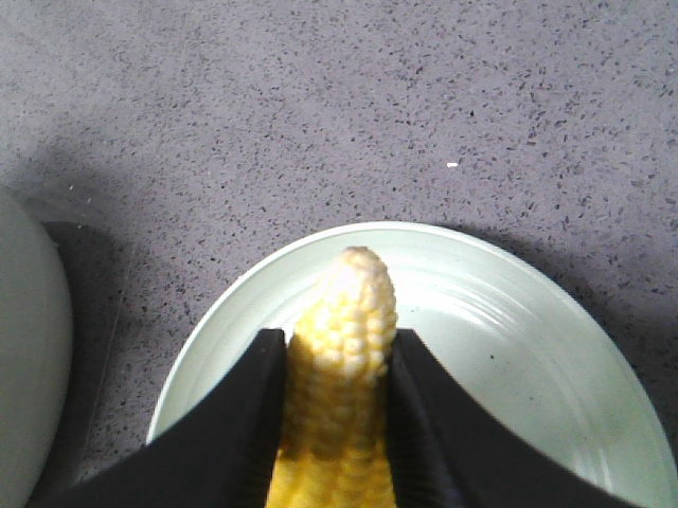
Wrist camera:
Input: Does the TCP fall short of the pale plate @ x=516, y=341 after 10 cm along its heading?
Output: No
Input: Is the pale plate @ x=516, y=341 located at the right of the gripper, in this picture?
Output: Yes
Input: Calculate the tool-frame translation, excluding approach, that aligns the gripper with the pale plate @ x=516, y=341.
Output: Right by 6.4 cm; down by 3.1 cm
